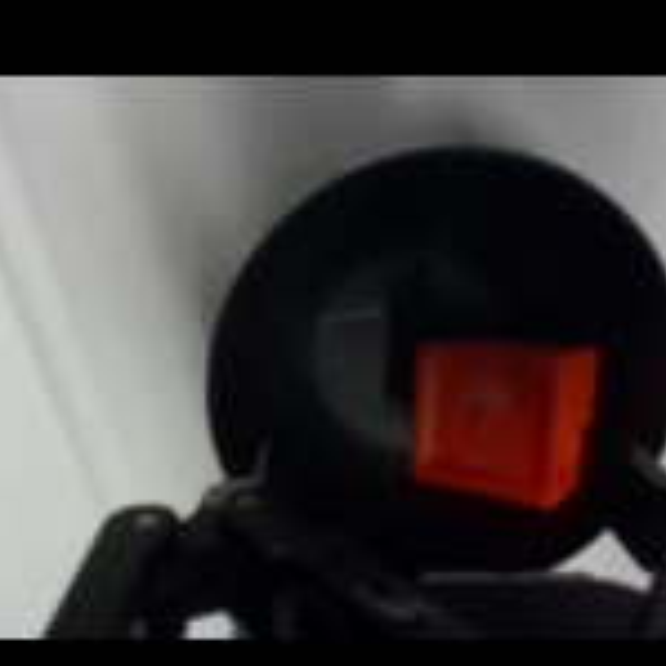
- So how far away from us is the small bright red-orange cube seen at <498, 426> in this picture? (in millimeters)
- I'd estimate 193 millimeters.
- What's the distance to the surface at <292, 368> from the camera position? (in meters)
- Looks like 0.238 meters.
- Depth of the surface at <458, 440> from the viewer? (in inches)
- About 7.9 inches.
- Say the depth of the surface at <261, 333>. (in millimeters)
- 211 millimeters or so.
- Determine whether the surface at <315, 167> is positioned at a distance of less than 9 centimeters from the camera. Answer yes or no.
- No
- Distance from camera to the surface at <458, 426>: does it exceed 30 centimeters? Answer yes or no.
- No
